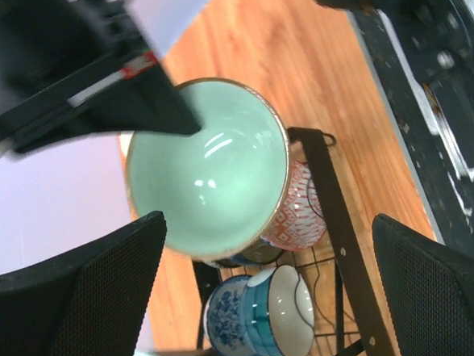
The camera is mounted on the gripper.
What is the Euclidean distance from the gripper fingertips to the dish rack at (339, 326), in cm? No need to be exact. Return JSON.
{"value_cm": 35}
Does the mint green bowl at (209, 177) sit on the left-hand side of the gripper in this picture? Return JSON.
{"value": true}
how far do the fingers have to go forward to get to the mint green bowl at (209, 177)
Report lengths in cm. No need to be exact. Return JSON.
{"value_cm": 8}
